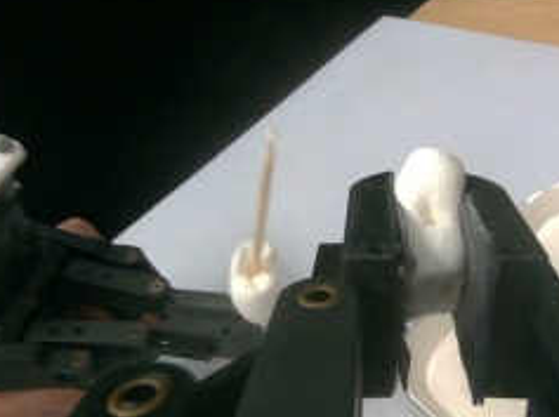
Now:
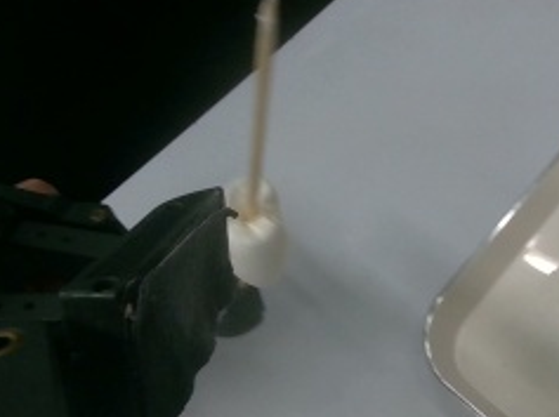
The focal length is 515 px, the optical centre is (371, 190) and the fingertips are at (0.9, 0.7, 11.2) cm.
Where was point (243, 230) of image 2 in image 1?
[249, 283]
